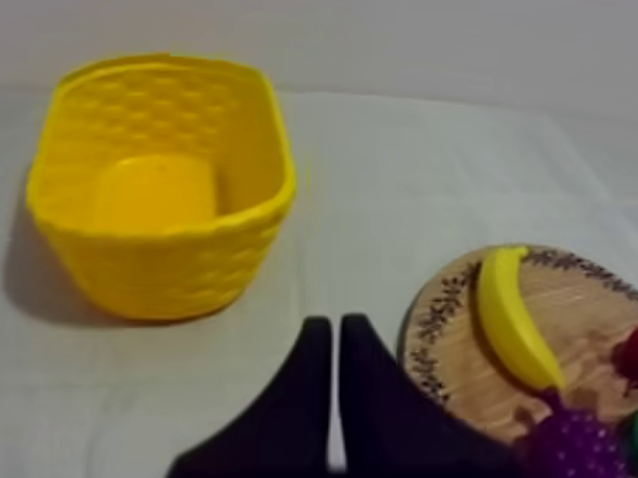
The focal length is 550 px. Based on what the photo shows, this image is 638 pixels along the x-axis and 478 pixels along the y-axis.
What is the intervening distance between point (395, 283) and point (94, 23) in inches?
18.00

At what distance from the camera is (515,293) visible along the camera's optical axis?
1.471 feet

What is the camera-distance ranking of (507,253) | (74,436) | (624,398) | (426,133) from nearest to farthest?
(74,436)
(624,398)
(507,253)
(426,133)

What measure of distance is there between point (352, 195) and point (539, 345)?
249 mm

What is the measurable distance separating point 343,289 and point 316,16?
0.355m

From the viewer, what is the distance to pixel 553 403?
14.78 inches

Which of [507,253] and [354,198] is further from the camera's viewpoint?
[354,198]

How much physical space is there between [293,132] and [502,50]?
0.324m

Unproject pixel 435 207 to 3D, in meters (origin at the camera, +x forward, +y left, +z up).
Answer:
(0.574, -0.123, 0.034)

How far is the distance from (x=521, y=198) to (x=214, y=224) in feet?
1.355

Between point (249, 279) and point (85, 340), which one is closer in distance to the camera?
point (85, 340)

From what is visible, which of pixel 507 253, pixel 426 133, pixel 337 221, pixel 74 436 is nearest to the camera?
pixel 74 436

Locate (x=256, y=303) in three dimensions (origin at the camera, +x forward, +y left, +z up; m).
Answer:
(0.444, 0.051, -0.052)

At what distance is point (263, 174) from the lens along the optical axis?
43.2 centimetres

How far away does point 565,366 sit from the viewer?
436 mm

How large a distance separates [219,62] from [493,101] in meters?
0.446

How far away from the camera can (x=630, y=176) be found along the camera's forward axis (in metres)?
0.711

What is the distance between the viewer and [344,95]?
724 millimetres

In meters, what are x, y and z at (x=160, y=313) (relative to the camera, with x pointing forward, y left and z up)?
(0.393, 0.118, -0.055)

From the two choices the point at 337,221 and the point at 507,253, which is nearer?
the point at 507,253

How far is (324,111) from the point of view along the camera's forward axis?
0.686 meters

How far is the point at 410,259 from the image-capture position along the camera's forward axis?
509 mm

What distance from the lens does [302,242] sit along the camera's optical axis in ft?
1.661
